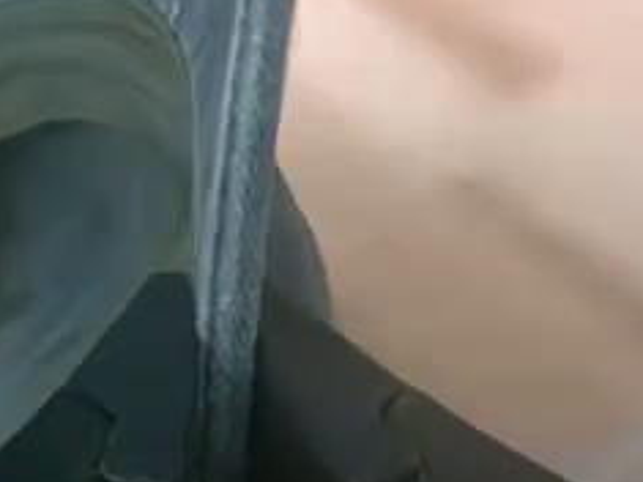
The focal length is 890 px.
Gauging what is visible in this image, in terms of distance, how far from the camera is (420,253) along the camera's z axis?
268 mm

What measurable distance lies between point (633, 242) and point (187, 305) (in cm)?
17.6

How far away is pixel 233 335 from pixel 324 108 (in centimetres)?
21.1

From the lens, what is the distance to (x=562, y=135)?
0.26 meters

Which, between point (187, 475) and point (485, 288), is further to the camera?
point (485, 288)

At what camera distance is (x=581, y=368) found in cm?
24.2

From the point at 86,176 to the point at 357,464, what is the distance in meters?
0.12

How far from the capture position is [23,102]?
0.580 ft

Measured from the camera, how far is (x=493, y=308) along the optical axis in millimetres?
255

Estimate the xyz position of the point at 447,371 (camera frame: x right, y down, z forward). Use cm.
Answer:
(3.2, 3.5, 25.6)

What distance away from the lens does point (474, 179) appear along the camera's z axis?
0.27 meters

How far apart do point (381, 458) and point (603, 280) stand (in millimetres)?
190

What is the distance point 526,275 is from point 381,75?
7.8 cm

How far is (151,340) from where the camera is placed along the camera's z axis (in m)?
0.08

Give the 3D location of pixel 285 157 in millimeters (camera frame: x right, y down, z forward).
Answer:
(-12, -28, 296)

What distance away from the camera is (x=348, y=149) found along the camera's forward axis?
0.938ft

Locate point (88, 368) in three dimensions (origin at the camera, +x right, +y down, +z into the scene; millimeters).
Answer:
(-21, 11, 77)

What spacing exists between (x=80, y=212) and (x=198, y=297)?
87 millimetres

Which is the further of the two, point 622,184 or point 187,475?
point 622,184

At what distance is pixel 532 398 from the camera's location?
0.806 ft
